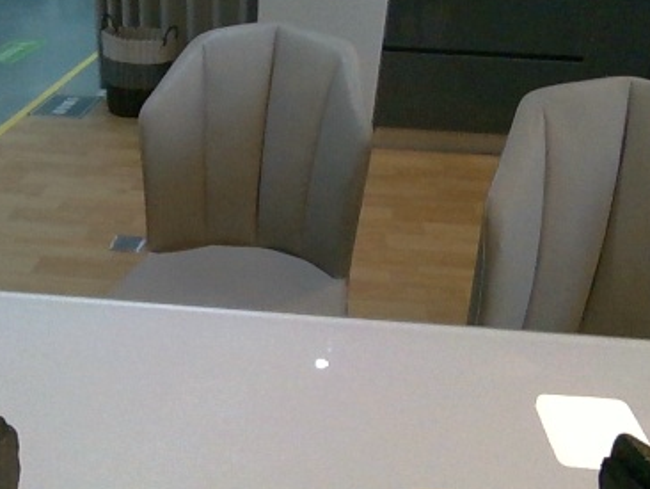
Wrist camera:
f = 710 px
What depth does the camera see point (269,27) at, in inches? Approx. 54.9 inches
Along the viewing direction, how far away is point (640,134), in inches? Approx. 47.5 inches
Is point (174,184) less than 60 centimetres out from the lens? No
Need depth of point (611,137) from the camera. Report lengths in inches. Approx. 47.5 inches
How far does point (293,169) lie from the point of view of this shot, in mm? Approx. 1460 millimetres
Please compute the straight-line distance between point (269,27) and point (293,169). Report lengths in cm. Approx. 27.7 centimetres
